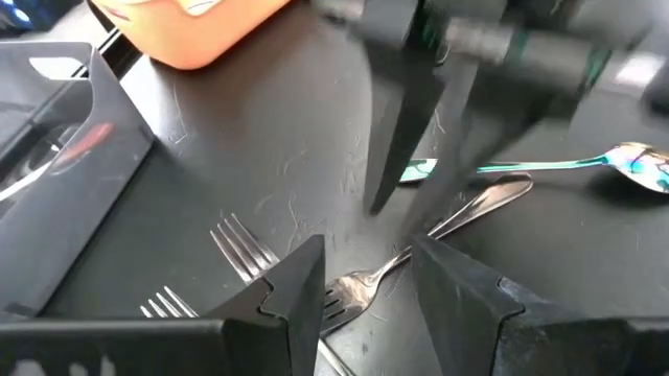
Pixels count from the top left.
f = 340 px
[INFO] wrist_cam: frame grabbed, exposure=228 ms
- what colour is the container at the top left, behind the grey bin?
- It's orange.
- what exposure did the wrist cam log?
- The wrist cam logged an exposure of 228 ms.
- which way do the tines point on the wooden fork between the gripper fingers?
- That fork is metal, not wooden; tines point down-left.
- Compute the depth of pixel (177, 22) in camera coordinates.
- approx. 11.3 inches
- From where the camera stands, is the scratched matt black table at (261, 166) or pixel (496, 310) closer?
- pixel (496, 310)
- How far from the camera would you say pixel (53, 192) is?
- approx. 8.2 inches
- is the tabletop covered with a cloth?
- No, it's bare.
